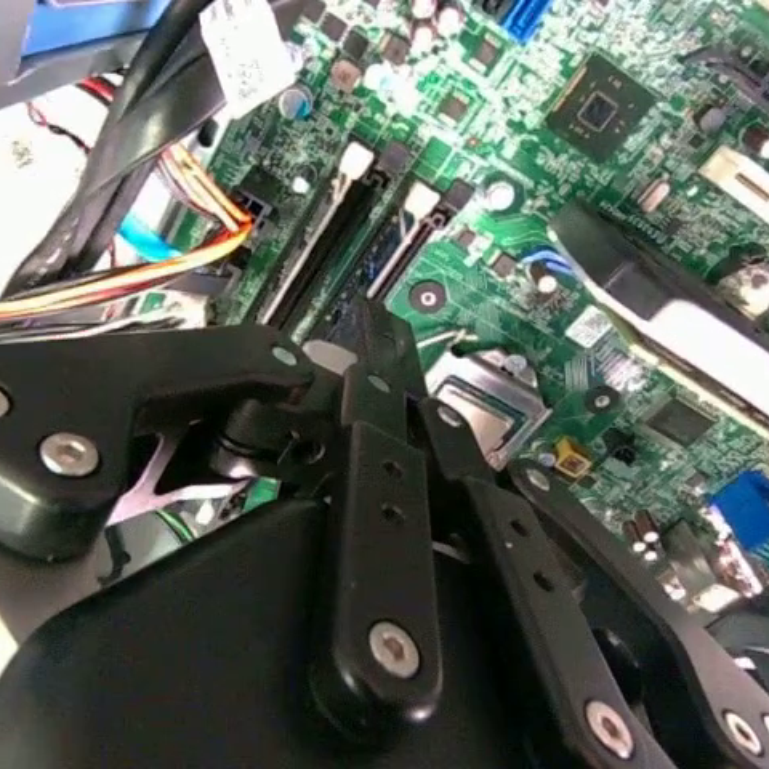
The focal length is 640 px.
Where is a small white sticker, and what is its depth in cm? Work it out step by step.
Position in the image: (244, 44)
Edges: (213, 64), (281, 41)
Apparent size = √((281 - 213)² + (64 - 41)²) = 72 px
Real size ≈ 1.2 cm
Distance = focal length × real size / apparent size = 640 × 1.2 / 72 = 10.7 cm
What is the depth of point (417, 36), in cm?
16.5
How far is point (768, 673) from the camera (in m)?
0.193
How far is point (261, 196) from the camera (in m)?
0.172
